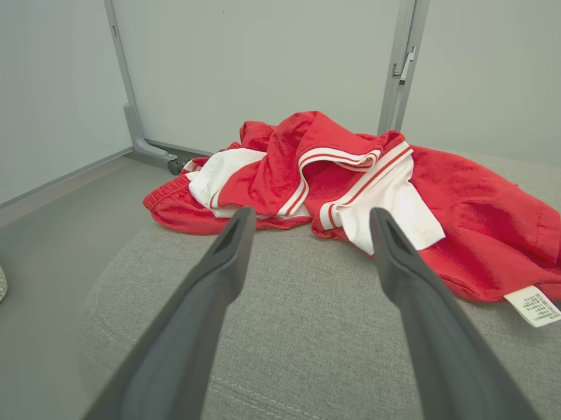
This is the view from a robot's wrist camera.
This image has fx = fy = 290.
Prompt: What is the Euclidean distance between pixel <6, 405> and pixel <266, 177> in centimetres?
Response: about 59.9 cm

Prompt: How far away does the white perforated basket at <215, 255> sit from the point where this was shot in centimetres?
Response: not in the image

Prompt: Check: pixel <118, 226> nearer than 70 cm to camera? Answer yes or no.
Response: no

